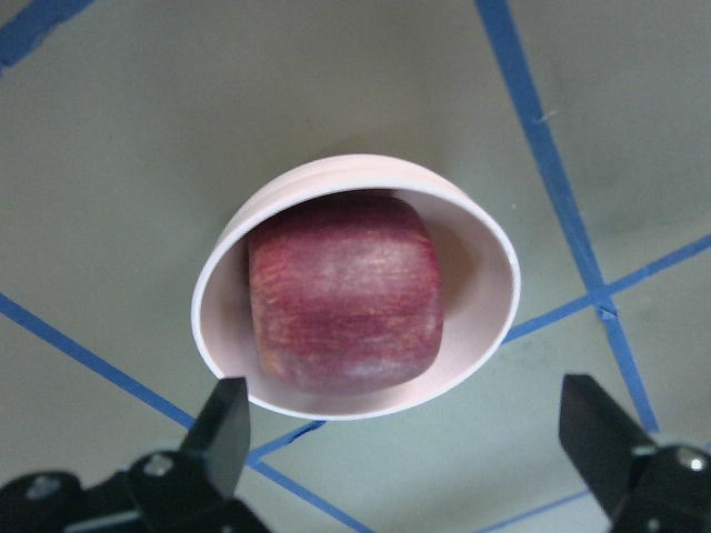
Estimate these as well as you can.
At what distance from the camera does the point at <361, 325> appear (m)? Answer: Looks like 0.175 m.
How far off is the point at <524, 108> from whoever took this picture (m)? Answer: The camera is 0.206 m from the point at <524, 108>.
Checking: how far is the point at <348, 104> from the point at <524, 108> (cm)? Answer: That's roughly 7.0 cm.
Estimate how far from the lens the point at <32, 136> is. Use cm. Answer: 18.9 cm from the camera.
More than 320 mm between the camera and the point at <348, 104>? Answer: no
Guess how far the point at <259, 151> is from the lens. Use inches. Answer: Estimated at 8.0 in.
